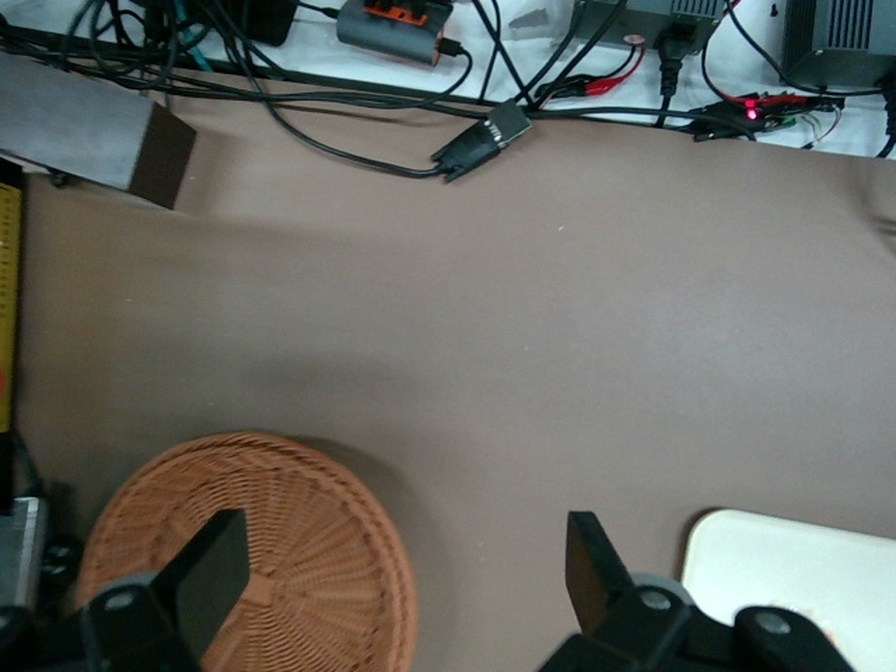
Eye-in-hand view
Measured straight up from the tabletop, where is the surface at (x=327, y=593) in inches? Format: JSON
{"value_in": 0.6}
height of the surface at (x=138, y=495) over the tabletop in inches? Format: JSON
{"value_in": 1.9}
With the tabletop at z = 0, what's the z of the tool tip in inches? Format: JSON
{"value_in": 13.1}
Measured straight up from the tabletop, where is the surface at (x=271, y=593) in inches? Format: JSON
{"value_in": 0.7}
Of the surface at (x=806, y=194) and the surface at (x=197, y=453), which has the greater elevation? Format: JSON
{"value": "surface at (x=197, y=453)"}
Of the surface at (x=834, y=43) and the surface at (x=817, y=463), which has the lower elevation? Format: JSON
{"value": "surface at (x=817, y=463)"}
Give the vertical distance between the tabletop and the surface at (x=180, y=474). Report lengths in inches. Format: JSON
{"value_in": 1.5}
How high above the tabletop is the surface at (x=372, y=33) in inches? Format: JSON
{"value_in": 1.1}
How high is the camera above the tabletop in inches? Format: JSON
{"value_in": 19.6}
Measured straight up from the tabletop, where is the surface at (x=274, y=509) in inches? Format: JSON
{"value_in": 0.7}
